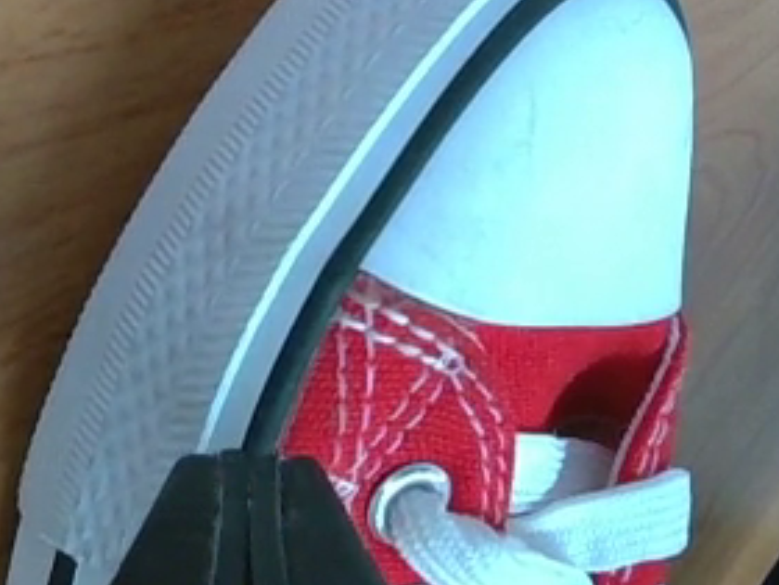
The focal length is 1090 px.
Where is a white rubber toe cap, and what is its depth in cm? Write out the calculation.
Location: (546, 210)
Endpoints: (519, 325), (544, 19)
Apparent span = √((544 − 519)² + (325 − 19)²) = 307 px
Actual span ≈ 3.2 cm
Depth = focal length × actual span / apparent span = 1090 × 3.2 / 307 = 11.4 cm
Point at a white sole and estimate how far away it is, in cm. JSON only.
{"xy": [282, 160], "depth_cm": 10.8}
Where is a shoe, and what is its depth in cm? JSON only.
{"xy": [399, 257], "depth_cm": 10.7}
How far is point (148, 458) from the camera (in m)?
0.10
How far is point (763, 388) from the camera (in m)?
0.31
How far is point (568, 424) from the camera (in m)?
0.13
